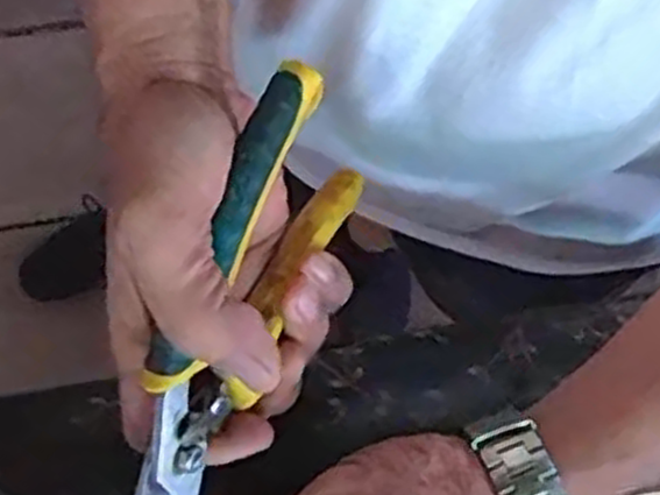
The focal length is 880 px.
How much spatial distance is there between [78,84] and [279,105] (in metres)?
1.125

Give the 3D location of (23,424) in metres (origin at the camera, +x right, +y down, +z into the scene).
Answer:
(-0.139, 0.080, 0.395)

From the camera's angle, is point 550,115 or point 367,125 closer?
point 550,115

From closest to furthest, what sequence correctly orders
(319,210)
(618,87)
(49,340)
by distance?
(618,87), (319,210), (49,340)

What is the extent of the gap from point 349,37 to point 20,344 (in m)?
1.059

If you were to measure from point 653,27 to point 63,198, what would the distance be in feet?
3.712

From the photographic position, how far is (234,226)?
0.290 meters

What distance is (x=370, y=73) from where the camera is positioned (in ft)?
1.083

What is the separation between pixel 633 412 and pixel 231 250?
152 millimetres

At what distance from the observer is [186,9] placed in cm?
31.2

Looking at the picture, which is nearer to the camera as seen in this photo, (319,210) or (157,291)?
(157,291)

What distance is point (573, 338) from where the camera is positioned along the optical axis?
40.4cm

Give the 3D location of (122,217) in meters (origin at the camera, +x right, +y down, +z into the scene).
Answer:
(-0.062, -0.009, 0.264)

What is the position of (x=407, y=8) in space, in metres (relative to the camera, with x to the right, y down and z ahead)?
(0.025, -0.076, 0.286)

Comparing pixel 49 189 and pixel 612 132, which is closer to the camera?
pixel 612 132

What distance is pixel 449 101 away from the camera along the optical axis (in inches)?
13.16

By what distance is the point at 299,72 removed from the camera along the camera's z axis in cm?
30.5

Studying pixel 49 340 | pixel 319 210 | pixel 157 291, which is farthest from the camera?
pixel 49 340

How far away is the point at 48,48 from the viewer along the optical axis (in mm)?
1357

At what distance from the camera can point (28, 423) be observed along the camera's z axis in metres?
0.395

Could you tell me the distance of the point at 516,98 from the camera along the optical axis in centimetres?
32.0

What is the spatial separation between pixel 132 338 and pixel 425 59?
14.1cm

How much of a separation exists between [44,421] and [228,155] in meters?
0.179
